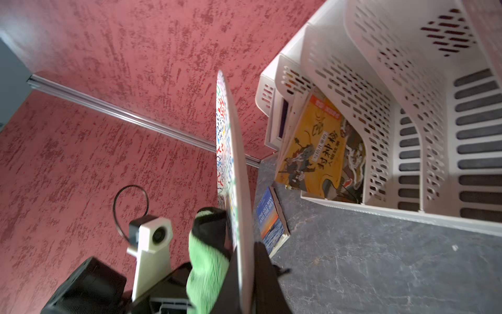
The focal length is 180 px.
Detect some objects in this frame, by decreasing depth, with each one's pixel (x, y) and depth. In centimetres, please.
- blue book: [274, 231]; 63.1 cm
- yellow book: [324, 156]; 35.5 cm

